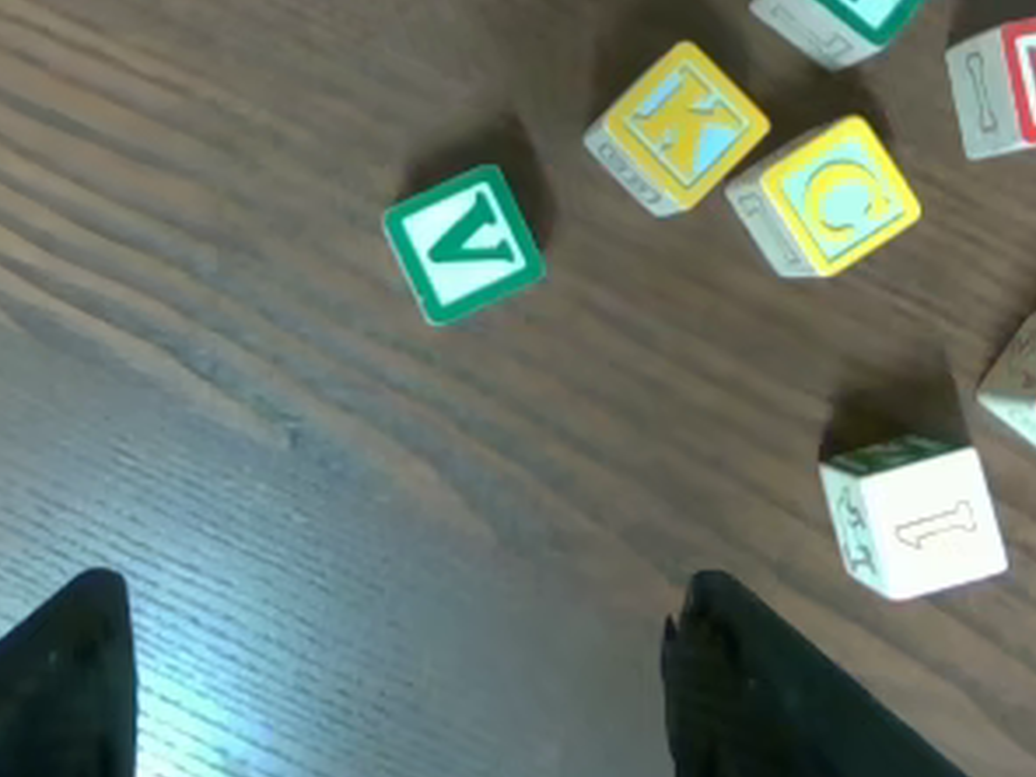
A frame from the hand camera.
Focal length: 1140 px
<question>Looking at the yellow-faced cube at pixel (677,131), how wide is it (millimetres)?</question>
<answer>About 34 mm.</answer>
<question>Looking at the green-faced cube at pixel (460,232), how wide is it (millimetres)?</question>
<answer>About 31 mm.</answer>
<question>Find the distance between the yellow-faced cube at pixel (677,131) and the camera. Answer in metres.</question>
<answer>About 0.271 m.</answer>
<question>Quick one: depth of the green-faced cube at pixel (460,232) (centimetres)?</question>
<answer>About 26.9 cm.</answer>
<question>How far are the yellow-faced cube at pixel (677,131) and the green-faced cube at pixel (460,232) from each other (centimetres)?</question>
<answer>About 5.7 cm.</answer>
